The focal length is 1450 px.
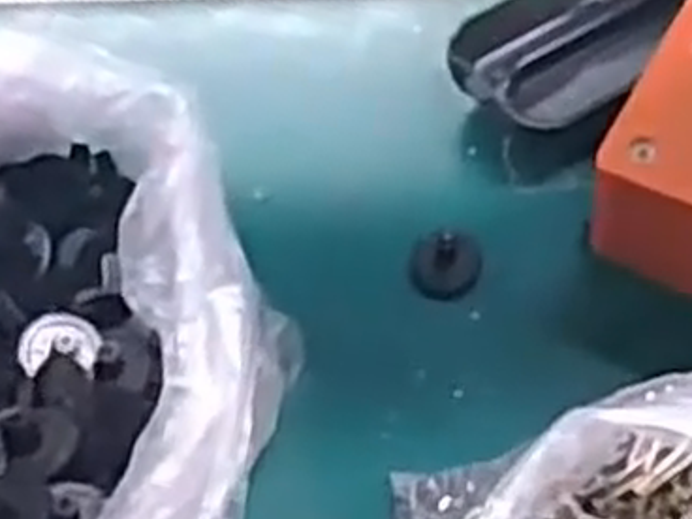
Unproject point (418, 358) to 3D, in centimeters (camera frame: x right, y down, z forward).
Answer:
(2.1, 2.8, 41.1)

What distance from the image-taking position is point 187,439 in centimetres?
33.4

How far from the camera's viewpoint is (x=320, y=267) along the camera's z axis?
428mm

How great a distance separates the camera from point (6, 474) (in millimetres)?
334

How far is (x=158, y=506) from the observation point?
12.95 inches

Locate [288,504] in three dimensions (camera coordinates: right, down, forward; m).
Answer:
(-0.015, 0.066, 0.389)

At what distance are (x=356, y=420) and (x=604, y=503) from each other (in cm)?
11.7

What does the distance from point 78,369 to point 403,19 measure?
18.2 centimetres

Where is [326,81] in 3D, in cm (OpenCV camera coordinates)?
(-0.6, -5.7, 46.8)

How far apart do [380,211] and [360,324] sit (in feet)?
0.142

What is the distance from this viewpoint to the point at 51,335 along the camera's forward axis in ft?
1.186

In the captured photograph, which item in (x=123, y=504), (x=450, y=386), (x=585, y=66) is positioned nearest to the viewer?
(x=123, y=504)

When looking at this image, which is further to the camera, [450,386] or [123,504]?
[450,386]

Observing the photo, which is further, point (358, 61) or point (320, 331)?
point (358, 61)

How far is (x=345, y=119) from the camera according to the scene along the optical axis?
1.518 ft

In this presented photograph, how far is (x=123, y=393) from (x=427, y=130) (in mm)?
151

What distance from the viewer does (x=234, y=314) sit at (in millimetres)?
351

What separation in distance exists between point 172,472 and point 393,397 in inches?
3.57

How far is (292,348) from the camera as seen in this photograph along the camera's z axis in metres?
0.406

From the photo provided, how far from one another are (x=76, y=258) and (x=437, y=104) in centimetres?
13.6

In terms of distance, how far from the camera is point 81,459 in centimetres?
34.1

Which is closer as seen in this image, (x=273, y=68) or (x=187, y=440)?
(x=187, y=440)

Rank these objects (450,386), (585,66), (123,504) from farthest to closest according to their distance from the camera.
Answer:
(585,66) → (450,386) → (123,504)
